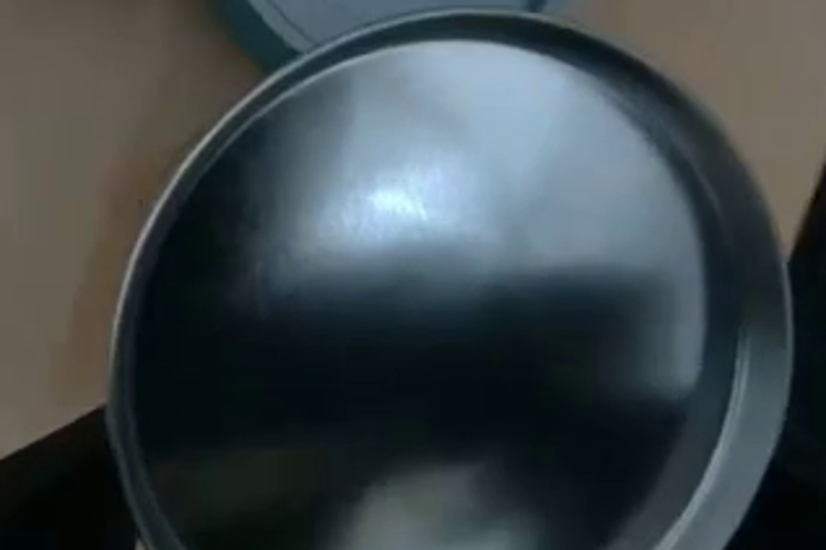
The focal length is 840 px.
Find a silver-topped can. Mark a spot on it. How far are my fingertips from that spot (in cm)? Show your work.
Where the fingertips would meet: pixel (429, 448), depth ≈ 11.0 cm
Silver-topped can: pixel (450, 346), depth ≈ 8.2 cm
Forward = object depth - fingertip depth = 8.2 - 11.0 = -2.8 cm
Right of the fingertips ≈ 0.0 cm
Down from the fingertips ≈ -1.5 cm
Total distance = √(forward² + right² + down²) = √((-2.8)² + 0.0² + (-1.5)²) = 3.2 cm
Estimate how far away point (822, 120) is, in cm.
19.2
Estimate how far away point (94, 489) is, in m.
0.087
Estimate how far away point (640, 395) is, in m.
0.084
